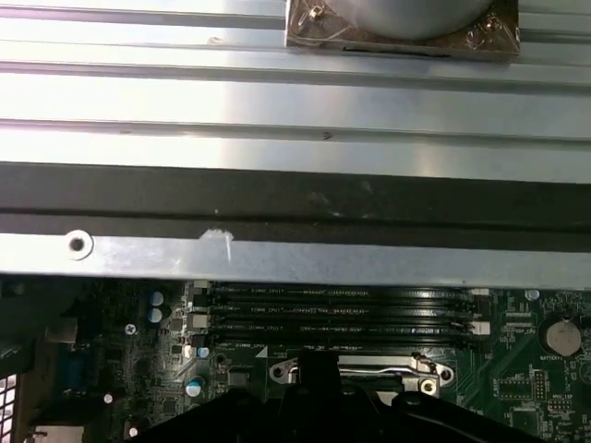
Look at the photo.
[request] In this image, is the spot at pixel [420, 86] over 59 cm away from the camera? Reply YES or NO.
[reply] NO
